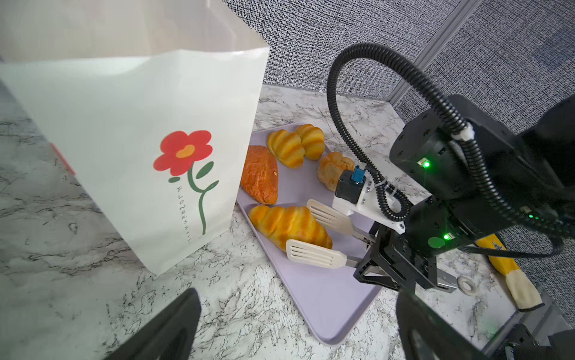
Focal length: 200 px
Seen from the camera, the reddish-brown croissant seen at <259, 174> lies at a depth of 35.1cm.
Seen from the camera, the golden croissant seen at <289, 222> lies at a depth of 30.8cm.
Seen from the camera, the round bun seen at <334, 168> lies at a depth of 41.8cm.
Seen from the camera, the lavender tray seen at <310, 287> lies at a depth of 32.3cm.
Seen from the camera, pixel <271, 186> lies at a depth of 36.5cm.
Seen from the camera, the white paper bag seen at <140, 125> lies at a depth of 9.9cm.
